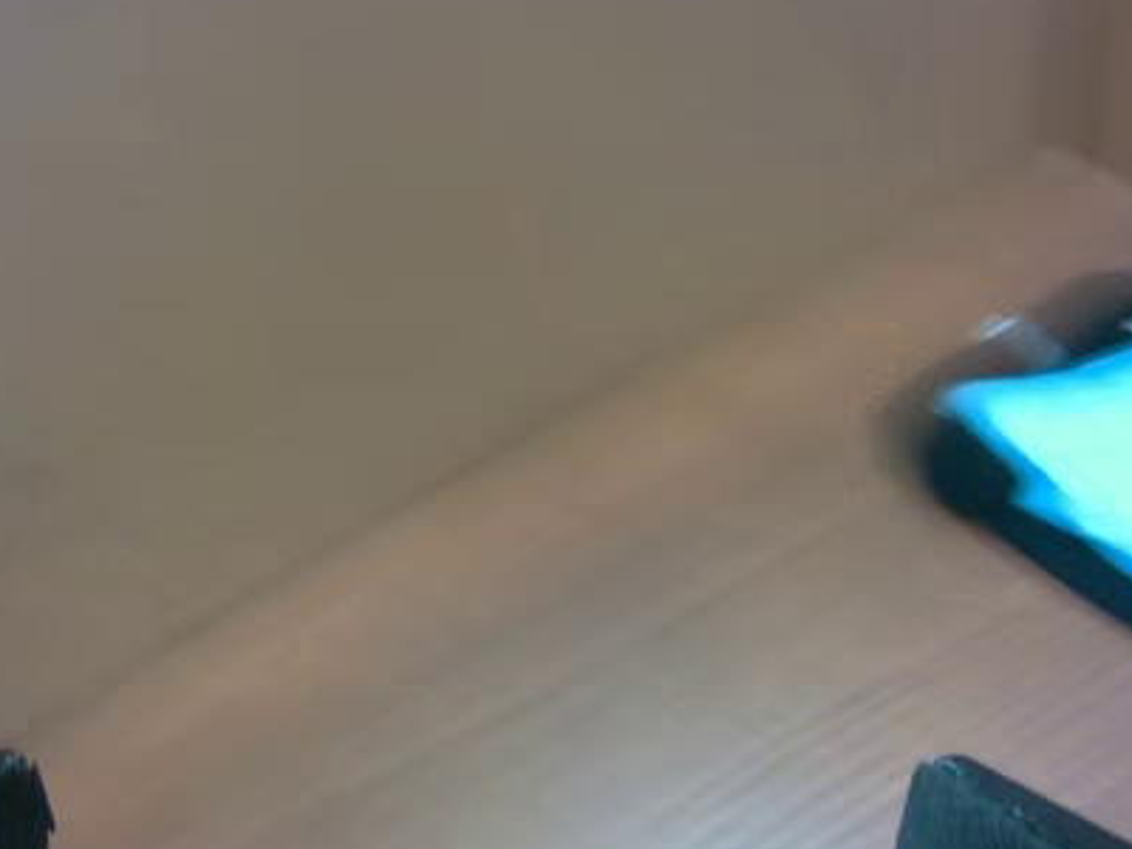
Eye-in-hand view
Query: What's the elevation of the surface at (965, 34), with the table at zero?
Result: 11.6 centimetres
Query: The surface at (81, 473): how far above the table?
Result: 17.1 centimetres
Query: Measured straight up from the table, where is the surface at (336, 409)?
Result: 11.8 centimetres
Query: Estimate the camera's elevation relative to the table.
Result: 45.4 centimetres
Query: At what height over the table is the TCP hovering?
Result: 36.5 centimetres
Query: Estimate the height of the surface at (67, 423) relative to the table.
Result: 20.1 centimetres
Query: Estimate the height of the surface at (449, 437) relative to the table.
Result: 5.2 centimetres
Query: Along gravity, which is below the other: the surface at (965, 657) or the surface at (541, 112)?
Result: the surface at (965, 657)
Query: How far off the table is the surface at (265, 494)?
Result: 9.1 centimetres
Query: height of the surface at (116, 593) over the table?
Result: 8.5 centimetres
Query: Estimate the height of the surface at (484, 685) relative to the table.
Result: 0.0 centimetres
